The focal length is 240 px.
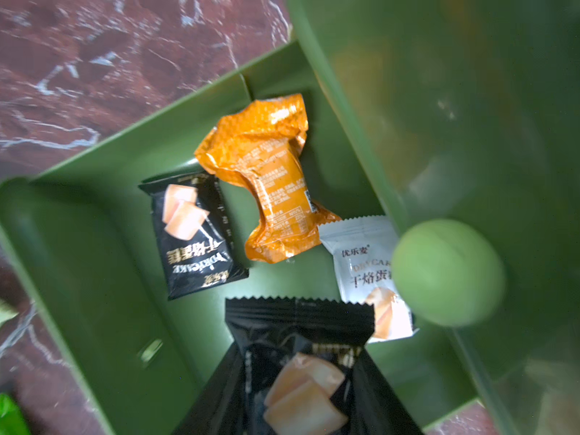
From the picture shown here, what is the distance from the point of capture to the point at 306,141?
0.166 metres

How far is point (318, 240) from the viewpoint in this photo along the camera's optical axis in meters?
0.153

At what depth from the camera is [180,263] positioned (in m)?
0.156

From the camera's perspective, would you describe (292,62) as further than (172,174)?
No

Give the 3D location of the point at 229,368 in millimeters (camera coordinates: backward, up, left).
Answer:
(-78, -44, 19)

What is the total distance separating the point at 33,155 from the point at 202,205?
0.410ft

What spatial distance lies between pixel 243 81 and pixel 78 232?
0.113 metres

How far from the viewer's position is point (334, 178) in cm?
16.8

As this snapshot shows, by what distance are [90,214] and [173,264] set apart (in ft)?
0.172

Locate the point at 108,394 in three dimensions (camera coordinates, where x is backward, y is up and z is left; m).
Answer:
(-0.107, -0.071, 0.077)

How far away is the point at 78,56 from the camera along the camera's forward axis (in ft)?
0.544

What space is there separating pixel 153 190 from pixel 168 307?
0.072m

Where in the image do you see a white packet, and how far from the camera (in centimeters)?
(363,262), 14.6 centimeters

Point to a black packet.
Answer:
[300, 338]

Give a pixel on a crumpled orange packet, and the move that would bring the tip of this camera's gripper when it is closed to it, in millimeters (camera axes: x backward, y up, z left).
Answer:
[274,176], offset (-45, 71, 12)

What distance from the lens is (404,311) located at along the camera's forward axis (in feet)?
0.508

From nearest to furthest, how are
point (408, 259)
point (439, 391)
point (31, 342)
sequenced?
point (408, 259), point (439, 391), point (31, 342)

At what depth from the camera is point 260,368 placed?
72mm

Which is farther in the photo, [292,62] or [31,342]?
[31,342]

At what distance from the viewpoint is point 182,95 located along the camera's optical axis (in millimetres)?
170
